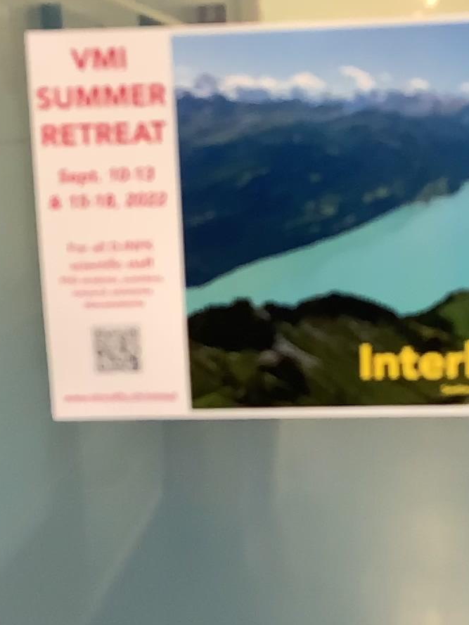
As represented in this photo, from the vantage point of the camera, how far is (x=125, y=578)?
4.02m

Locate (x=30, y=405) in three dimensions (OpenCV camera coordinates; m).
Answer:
(-0.56, 0.25, 3.11)

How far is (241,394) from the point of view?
85 cm

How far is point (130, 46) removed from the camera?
2.75 feet

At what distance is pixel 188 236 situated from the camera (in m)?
0.84

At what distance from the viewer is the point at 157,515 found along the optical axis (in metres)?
4.59

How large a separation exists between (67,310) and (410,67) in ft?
1.04

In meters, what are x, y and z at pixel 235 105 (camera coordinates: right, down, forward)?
(0.00, -0.15, 0.82)

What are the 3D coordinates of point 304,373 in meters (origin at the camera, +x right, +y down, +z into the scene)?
(0.05, 0.05, 0.84)

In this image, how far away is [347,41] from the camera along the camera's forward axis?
0.80m

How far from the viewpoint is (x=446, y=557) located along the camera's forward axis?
13.3ft

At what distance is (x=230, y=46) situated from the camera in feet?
2.65

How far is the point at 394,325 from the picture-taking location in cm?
83
